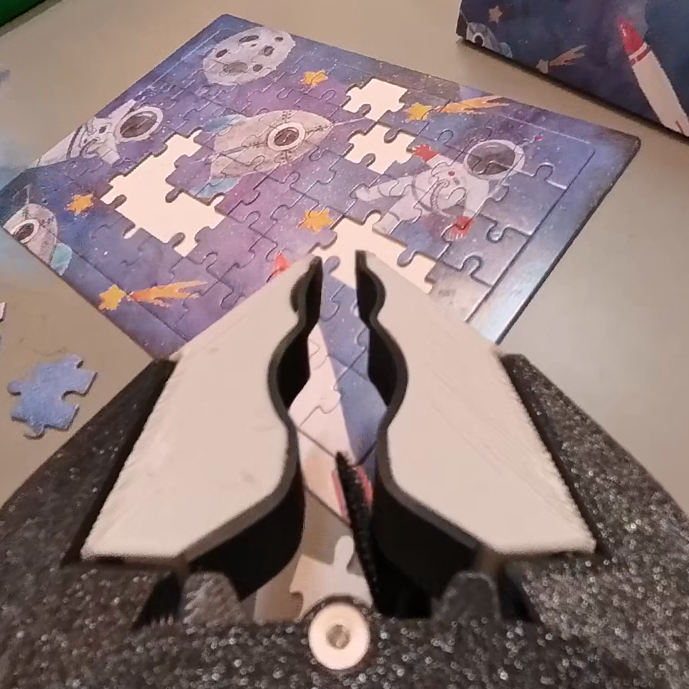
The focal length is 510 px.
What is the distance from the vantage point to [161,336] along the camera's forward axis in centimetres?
23.4

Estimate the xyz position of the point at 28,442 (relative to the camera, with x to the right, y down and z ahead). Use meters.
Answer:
(-0.135, 0.040, 0.222)

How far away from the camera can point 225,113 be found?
30.3 centimetres

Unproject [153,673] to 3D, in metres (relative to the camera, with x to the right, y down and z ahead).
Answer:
(-0.018, 0.031, 0.051)

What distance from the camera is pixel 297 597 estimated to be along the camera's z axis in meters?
0.174

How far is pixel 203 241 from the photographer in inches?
10.08

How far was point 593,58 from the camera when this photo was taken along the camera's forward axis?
0.240 metres

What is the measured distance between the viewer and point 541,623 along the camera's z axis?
0.193 ft

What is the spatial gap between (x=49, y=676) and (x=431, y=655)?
0.120ft

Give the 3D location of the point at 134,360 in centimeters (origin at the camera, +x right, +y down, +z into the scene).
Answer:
(-9.5, 0.6, 23.1)

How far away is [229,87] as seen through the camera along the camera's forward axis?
315mm

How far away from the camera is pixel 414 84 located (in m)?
0.282

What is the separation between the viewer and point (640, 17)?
0.710 ft
